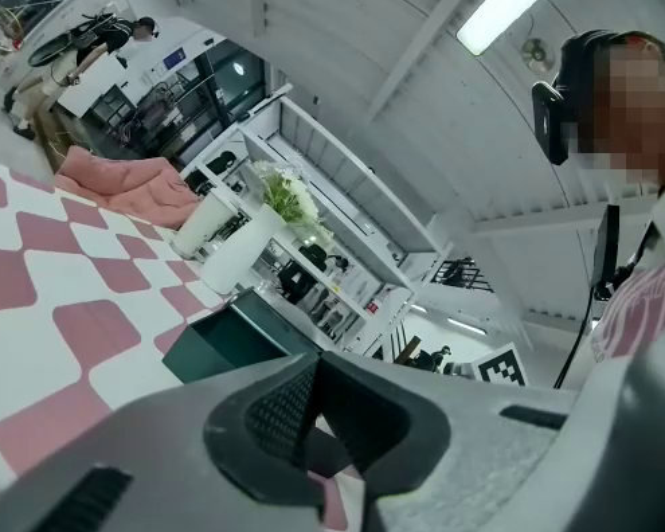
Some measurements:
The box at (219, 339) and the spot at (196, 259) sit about 31.3 cm from each other.
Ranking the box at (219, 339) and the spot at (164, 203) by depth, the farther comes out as the spot at (164, 203).
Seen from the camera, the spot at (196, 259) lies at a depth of 48.1 cm.
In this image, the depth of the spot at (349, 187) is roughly 191.1 cm.
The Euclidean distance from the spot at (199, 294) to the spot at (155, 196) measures 119.2 cm.
